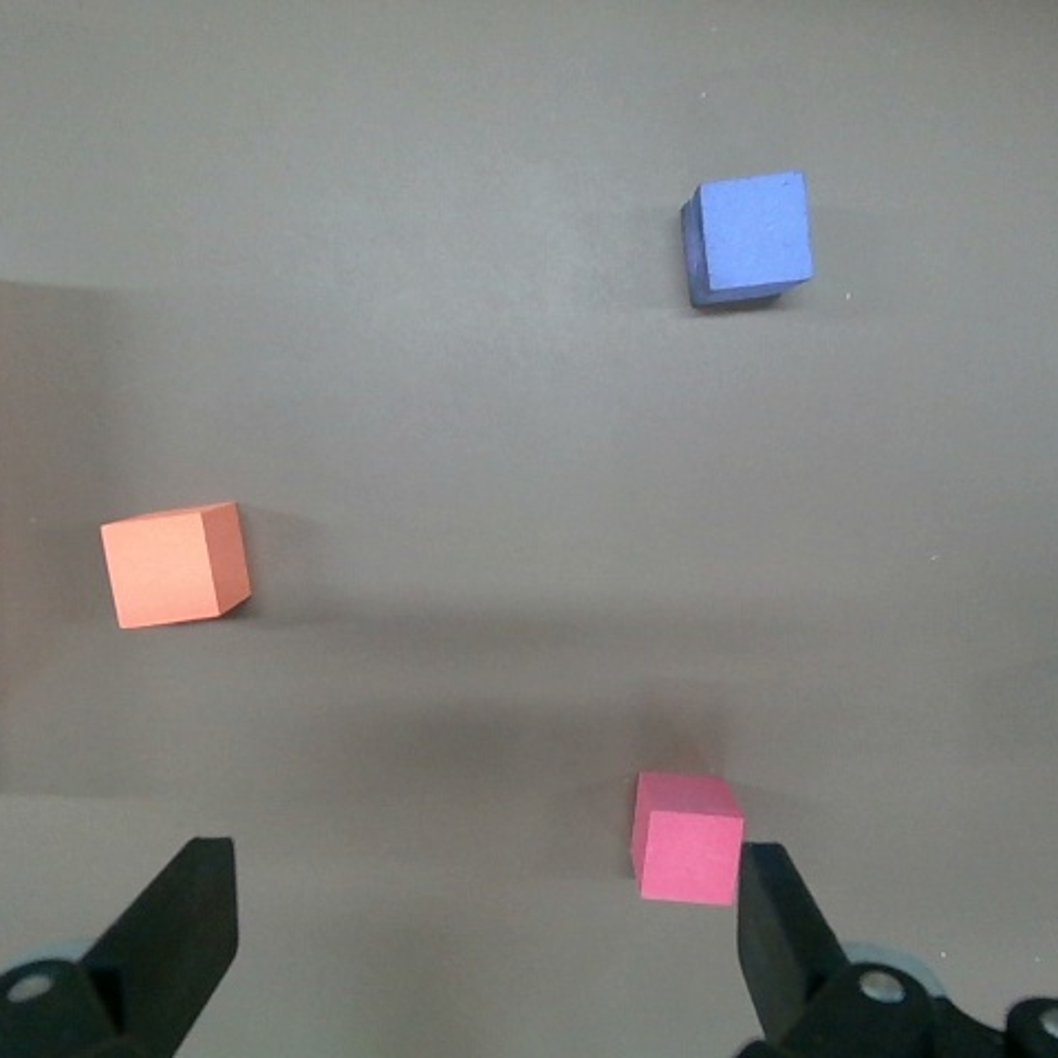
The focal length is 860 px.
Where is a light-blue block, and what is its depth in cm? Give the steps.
Pixel: (746, 225)
Edges: (686, 245), (809, 232)
Apparent size = sqrt((809 - 686)^2 + (245 - 232)^2) = 124 px
Actual size ≈ 6.8 cm
Depth = focal length * actual size / apparent size = 860 * 6.8 / 124 = 47.2 cm
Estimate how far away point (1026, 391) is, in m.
0.544
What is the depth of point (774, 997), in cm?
12.5
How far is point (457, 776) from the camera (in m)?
0.576
